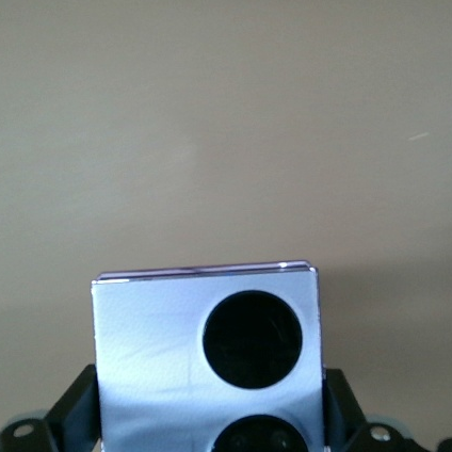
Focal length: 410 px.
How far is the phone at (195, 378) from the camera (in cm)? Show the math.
Physical size ≈ 7.5 cm
Edges: (99, 385), (322, 371)
Size in the image = √((322 - 99)² + (385 - 371)²) = 223 px
Distance = focal length · physical size / size in the image = 410 · 7.5 / 223 = 13.8 cm
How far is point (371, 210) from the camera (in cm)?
35.7
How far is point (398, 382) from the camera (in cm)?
36.3
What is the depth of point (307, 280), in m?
0.14
